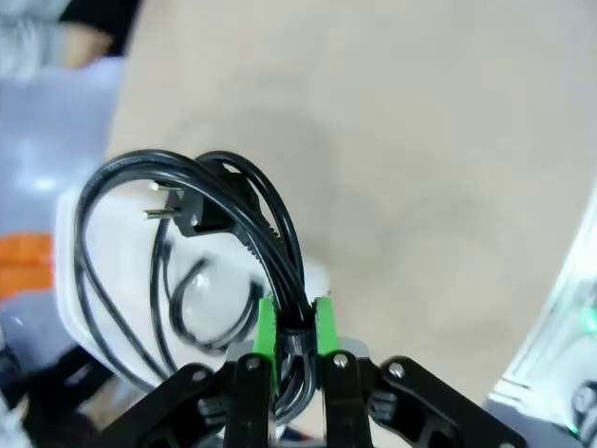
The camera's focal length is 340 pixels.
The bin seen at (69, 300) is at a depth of 38cm.
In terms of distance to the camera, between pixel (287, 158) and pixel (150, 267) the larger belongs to pixel (150, 267).
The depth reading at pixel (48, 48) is 40cm.
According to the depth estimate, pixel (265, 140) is 37cm from the camera.
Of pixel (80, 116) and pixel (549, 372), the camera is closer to pixel (549, 372).
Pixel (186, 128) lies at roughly 39cm from the camera.
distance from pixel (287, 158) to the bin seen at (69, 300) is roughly 34cm
